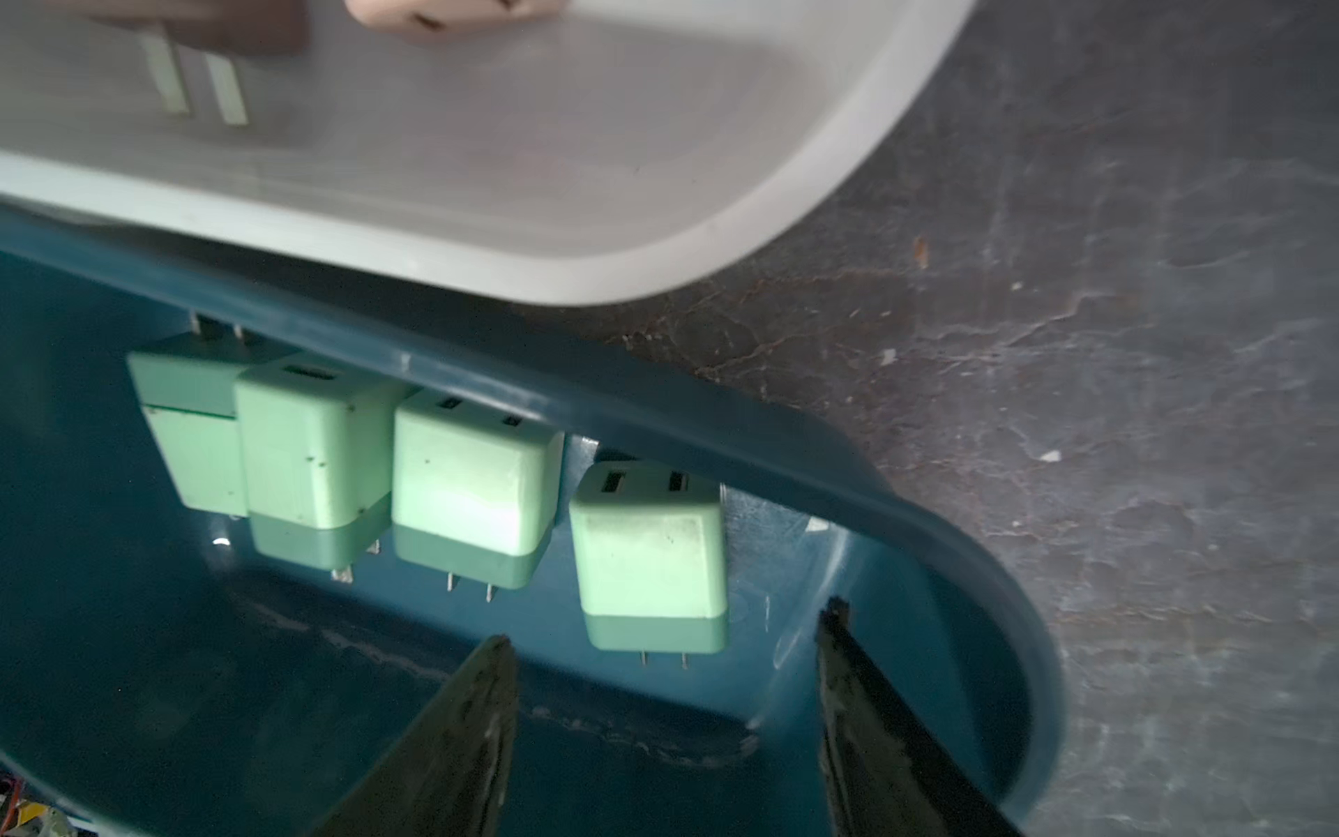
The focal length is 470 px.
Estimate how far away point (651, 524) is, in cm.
12.1
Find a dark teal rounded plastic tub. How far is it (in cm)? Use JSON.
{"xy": [216, 684], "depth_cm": 15.4}
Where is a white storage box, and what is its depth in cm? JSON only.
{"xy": [509, 123], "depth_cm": 11.4}
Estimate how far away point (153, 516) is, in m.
0.151
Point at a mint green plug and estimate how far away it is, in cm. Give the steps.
Location: (648, 530)
Opposite edges: (575, 559), (724, 555)
Size in the image = sqrt((724 - 575)**2 + (559 - 555)**2) = 149 px
True size ~ 4.0 cm
Depth = focal length * true size / size in the image = 470 * 4.0 / 149 = 12.6 cm
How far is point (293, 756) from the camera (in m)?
0.143
